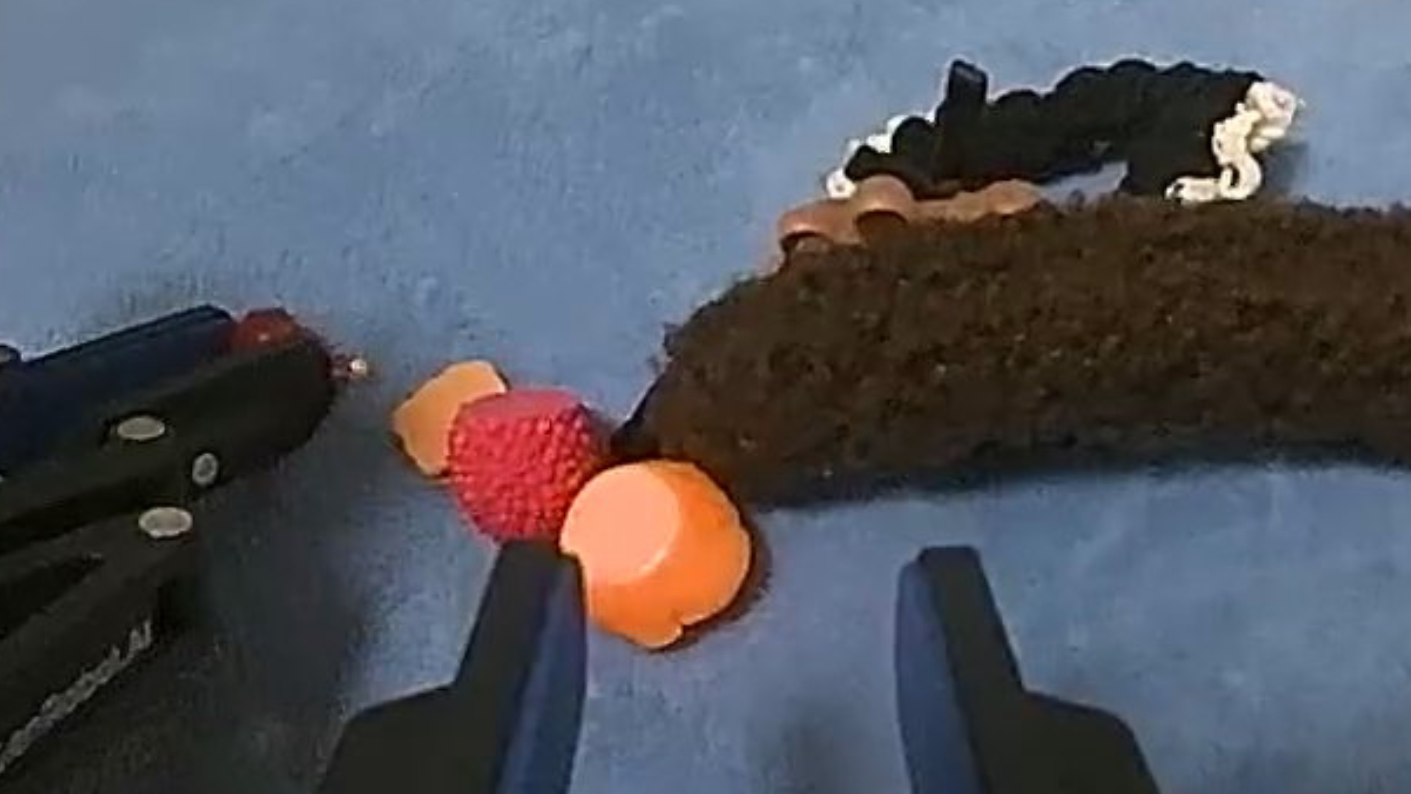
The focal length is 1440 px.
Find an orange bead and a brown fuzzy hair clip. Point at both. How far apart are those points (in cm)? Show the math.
Orange bead: at (660, 553), depth ≈ 19.0 cm
Brown fuzzy hair clip: at (1104, 332), depth ≈ 17.3 cm
Difference across the image ≈ 6.3 cm
Depth difference = 19.0 − 17.3 = 1.7 cm
Total distance = √(difference across the image² + depth difference²) = √(6.3² + 1.7²) = 6.5 cm
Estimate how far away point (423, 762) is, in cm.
9.0
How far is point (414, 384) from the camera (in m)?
0.241
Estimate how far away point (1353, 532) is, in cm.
18.0
